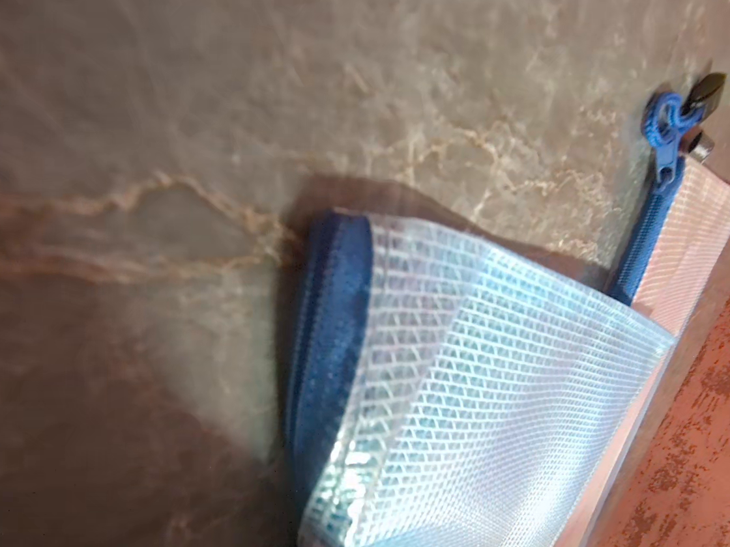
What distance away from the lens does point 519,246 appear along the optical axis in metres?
0.118

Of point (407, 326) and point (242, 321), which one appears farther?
point (407, 326)

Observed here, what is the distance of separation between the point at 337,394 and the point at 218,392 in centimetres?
2.1

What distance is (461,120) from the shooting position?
0.275 feet

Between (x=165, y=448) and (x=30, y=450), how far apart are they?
0.017m

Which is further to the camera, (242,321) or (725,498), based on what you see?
(725,498)

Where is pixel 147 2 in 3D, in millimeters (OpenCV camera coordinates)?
(-21, -24, 42)

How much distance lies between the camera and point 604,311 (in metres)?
0.174

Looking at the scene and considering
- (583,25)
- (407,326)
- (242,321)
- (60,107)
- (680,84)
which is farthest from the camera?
(680,84)

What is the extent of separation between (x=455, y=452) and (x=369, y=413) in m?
0.047

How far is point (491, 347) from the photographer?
113mm

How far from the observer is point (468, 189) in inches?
3.65

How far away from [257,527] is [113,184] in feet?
0.208

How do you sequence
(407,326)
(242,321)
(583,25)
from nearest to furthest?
(242,321) → (407,326) → (583,25)

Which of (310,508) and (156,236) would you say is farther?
(310,508)

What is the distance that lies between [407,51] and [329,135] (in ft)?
0.058

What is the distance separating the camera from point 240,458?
0.069 metres

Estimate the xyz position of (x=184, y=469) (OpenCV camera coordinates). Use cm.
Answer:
(-2.7, 2.7, 6.0)

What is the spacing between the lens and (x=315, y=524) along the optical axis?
3.12 inches

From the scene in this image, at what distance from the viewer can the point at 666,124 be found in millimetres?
165

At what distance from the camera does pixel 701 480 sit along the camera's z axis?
1.950 ft

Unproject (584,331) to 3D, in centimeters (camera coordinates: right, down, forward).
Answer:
(7.5, 2.0, 16.3)

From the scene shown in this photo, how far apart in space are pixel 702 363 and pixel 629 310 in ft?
1.768
